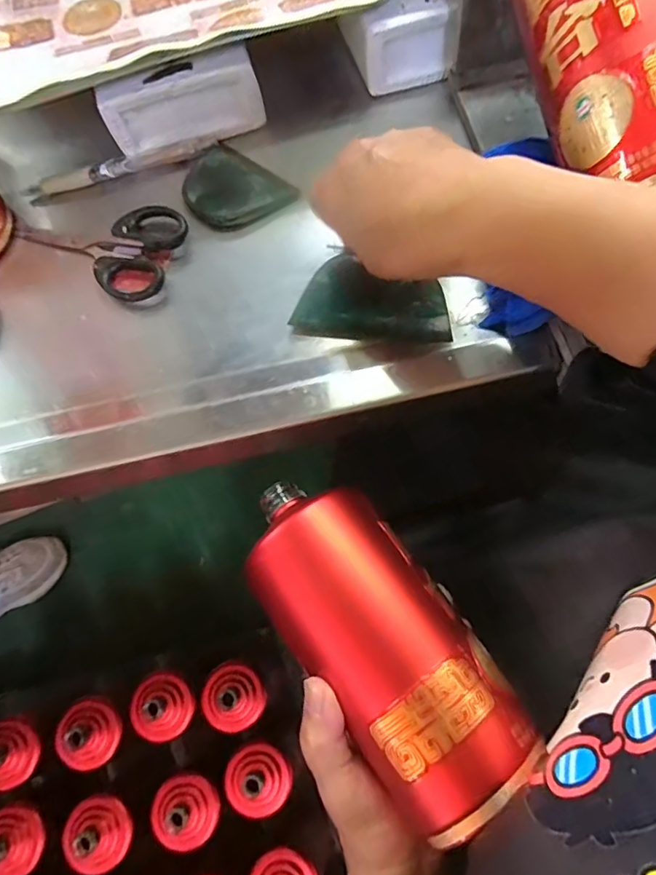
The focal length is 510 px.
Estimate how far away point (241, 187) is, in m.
0.357
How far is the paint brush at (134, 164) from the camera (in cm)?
36.9
